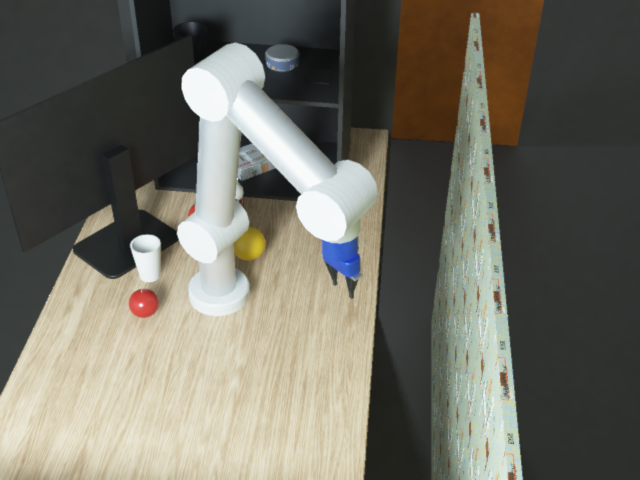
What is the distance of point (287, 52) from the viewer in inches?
86.03

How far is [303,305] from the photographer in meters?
1.97

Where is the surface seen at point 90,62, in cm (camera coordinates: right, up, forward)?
(-116.2, 89.9, 441.3)

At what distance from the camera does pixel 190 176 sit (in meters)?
2.33

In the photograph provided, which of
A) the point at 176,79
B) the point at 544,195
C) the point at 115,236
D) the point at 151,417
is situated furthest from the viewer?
the point at 544,195

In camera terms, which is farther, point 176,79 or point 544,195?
point 544,195

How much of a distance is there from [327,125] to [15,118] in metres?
0.94

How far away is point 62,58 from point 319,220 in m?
3.29

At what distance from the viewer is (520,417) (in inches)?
106.70

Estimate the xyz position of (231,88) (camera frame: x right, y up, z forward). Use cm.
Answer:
(-15.7, 26.9, 154.5)

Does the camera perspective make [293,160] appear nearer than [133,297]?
Yes

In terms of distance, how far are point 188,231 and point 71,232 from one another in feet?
5.58

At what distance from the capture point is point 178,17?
7.453 ft

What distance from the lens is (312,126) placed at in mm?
2435

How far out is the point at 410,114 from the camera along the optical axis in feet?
12.51

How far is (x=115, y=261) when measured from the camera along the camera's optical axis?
2.07 metres

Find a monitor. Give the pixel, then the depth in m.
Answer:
[101,155], 1.934 m

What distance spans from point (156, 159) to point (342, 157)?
463 millimetres
